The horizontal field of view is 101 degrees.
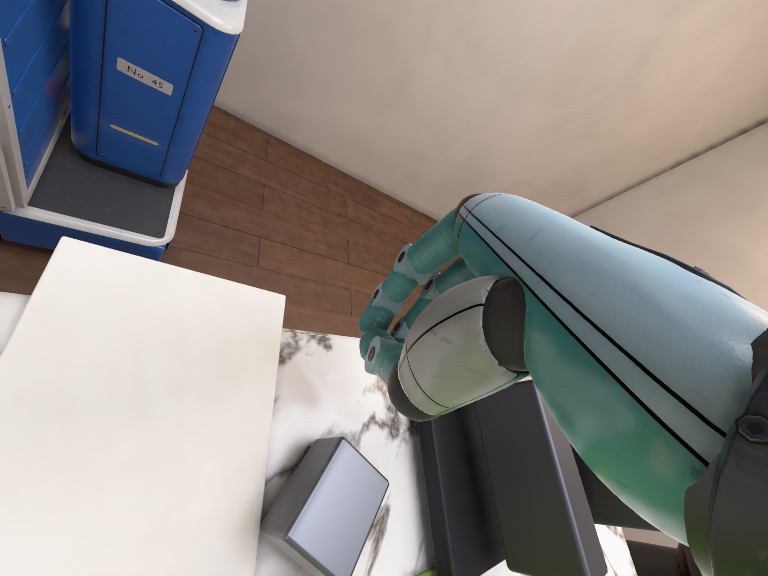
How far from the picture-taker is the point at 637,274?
6.5 cm

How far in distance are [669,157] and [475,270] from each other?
2.278 metres

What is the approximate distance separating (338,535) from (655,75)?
1.834 meters

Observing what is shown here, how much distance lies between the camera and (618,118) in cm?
143.1

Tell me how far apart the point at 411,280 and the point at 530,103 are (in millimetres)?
1492

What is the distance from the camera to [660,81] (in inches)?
50.60

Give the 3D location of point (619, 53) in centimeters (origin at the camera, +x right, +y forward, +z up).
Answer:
(86.9, 116.8, 86.5)

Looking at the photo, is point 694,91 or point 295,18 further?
point 694,91

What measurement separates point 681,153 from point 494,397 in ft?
7.191

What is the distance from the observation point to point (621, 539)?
0.470 metres

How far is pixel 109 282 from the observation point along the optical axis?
17.8 centimetres

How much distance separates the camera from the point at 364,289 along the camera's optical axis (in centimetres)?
135.9

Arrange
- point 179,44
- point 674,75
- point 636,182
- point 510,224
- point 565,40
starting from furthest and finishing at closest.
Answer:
1. point 636,182
2. point 674,75
3. point 565,40
4. point 179,44
5. point 510,224

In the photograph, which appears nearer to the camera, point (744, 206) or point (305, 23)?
point (305, 23)

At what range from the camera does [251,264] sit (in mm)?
1056

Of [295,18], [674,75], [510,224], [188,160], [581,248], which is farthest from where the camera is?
[674,75]

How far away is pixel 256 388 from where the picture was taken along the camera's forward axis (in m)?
0.209

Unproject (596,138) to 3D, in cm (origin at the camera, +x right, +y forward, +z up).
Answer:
(102.4, 152.5, 72.1)

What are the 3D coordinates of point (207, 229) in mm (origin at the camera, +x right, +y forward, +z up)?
(-559, 1001, 185)

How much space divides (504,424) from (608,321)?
9.06 inches

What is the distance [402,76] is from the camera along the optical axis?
1169 millimetres

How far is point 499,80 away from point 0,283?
1.578 meters

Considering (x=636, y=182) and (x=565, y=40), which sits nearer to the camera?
(x=565, y=40)
